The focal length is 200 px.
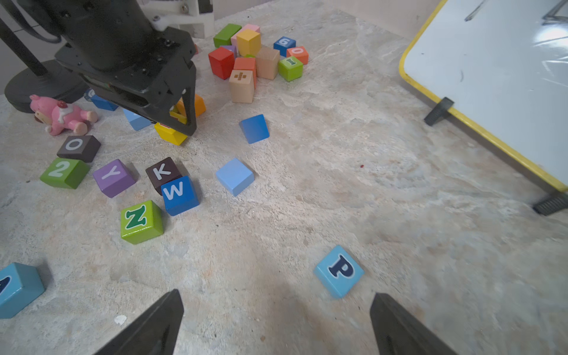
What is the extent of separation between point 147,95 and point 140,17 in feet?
0.18

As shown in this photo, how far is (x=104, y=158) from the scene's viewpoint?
0.849 ft

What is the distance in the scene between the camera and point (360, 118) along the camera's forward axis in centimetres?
28.6

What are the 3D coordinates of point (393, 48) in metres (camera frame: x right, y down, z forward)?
(0.225, -0.247, 0.375)

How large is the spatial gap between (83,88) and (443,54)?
52.6cm

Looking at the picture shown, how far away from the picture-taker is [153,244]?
200 millimetres

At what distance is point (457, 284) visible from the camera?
0.578 feet

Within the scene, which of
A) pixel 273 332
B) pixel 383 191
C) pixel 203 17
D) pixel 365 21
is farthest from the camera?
pixel 365 21

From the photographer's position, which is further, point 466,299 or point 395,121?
point 395,121

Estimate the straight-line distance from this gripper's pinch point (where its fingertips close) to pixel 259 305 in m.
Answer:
0.09

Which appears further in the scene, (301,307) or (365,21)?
(365,21)

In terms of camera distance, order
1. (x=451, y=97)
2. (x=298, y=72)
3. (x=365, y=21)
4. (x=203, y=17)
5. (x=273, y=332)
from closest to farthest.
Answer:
(x=273, y=332) < (x=203, y=17) < (x=451, y=97) < (x=298, y=72) < (x=365, y=21)

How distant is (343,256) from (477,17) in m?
0.30

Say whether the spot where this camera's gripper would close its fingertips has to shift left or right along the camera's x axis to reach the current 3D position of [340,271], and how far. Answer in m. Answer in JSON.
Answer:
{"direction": "right", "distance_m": 0.054}

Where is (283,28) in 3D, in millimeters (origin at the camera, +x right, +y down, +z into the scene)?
(18, -326, 435)

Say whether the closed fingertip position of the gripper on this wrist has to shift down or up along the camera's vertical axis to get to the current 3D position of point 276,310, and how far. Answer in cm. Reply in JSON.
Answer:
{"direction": "down", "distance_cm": 4.6}

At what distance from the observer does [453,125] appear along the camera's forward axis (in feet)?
0.89

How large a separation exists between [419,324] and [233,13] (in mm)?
676

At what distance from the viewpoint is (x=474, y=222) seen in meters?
0.20

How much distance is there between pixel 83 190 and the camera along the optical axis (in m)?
0.23

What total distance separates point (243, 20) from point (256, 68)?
237 mm

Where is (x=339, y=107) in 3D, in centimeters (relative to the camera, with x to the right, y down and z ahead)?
(9.7, -11.3, 29.9)

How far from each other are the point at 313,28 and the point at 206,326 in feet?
1.72

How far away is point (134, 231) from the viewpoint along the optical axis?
7.32 inches

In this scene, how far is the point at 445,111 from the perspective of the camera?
0.25 m

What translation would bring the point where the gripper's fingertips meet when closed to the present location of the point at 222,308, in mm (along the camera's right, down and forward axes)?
(-46, 45, 76)

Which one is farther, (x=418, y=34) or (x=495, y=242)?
(x=418, y=34)
